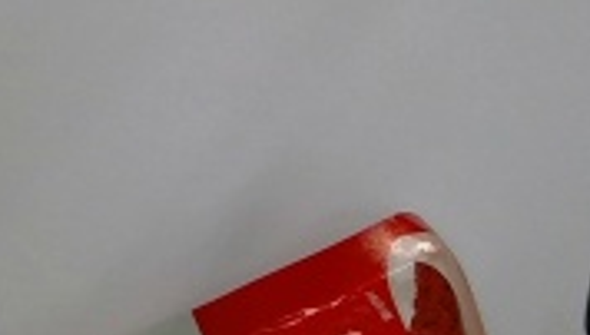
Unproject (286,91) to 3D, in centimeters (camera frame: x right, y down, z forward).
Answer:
(-0.4, -2.9, 28.1)

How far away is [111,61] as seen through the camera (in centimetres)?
25.8

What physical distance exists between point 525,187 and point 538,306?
49mm

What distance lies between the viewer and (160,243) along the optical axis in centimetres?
21.4

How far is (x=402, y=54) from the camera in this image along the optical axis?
298 mm

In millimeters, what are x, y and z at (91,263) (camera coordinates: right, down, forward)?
(-58, 27, 200)

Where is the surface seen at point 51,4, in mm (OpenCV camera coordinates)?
(-93, -62, 265)

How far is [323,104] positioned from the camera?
28.3cm

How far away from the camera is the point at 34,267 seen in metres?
0.192

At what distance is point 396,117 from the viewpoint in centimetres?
28.8

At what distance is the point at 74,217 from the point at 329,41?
5.29 inches

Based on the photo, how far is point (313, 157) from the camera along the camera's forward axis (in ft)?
0.873

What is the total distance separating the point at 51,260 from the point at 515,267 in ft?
0.531

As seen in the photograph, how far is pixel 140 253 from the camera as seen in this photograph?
0.209 m

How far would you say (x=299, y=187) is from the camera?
0.830 ft
